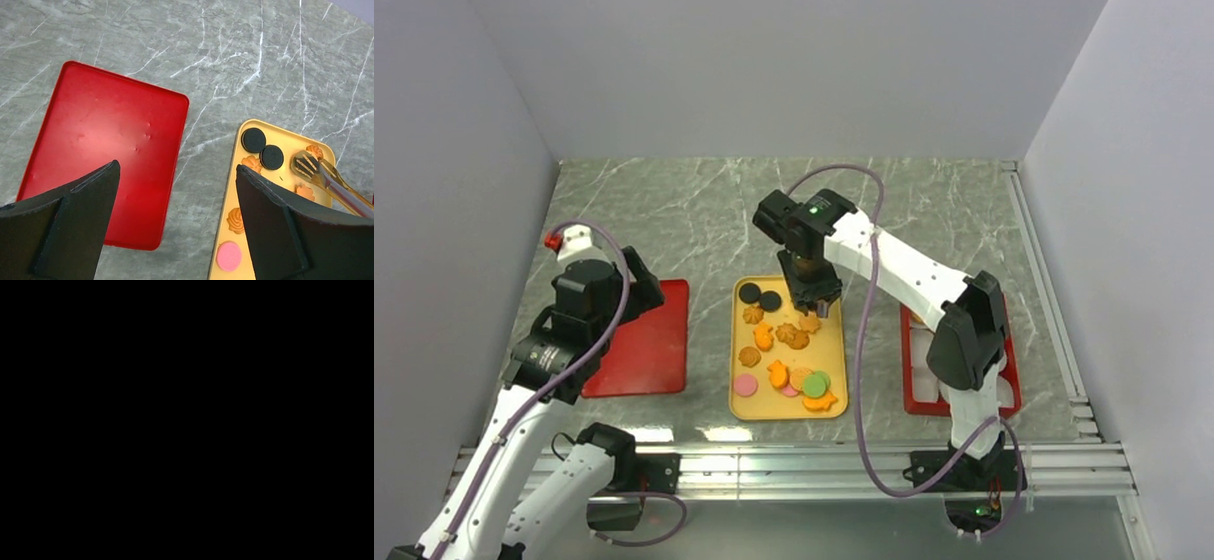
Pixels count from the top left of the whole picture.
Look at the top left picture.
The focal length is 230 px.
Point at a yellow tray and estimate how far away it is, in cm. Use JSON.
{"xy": [286, 136], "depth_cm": 43.7}
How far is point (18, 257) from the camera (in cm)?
6.3
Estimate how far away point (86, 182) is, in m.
0.106
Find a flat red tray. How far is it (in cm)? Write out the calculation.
Location: (106, 151)
Edge pixels: (37, 136), (173, 178)
Size in pixels = √((173 - 37)² + (178 - 136)²) = 142 px
Real size ≈ 20.4 cm
Distance = focal length · real size / size in pixels = 230 · 20.4 / 142 = 33.0 cm
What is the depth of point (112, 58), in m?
0.366
